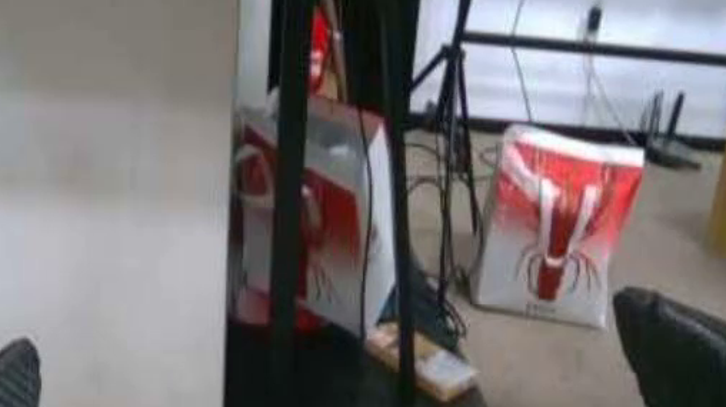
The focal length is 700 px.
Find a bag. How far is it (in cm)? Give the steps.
Pixel: (562, 193)
Edge pixels: (486, 211), (616, 238)
Size in the image = √((616 - 486)² + (238 - 211)²) = 133 px
Actual size ≈ 27.2 cm
Depth = focal length · actual size / size in the image = 700 · 27.2 / 133 = 143.2 cm
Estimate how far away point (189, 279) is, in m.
0.904
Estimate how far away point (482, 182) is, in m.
2.410
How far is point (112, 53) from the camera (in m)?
0.814
